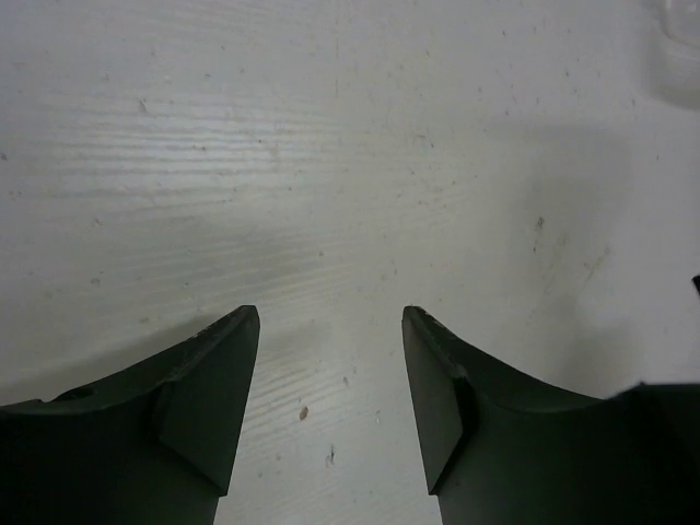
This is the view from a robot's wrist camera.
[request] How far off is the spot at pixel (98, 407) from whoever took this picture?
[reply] 6.2 centimeters
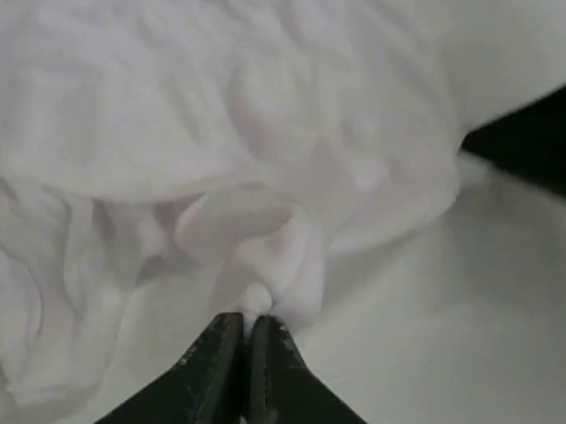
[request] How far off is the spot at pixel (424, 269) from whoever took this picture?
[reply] 34.3 centimeters
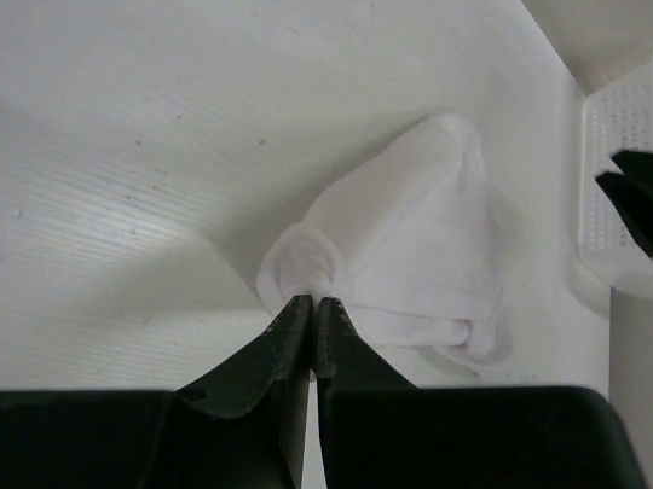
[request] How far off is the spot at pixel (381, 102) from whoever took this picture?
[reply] 37.9 centimeters
